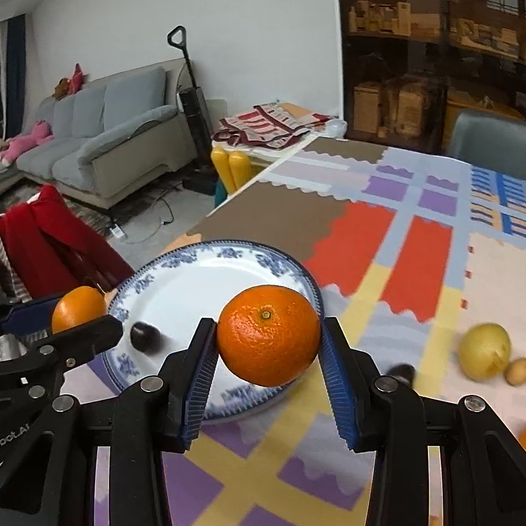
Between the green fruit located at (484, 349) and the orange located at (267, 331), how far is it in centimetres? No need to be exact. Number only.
19
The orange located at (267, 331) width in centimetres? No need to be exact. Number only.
4
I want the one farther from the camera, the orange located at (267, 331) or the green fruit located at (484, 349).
green fruit
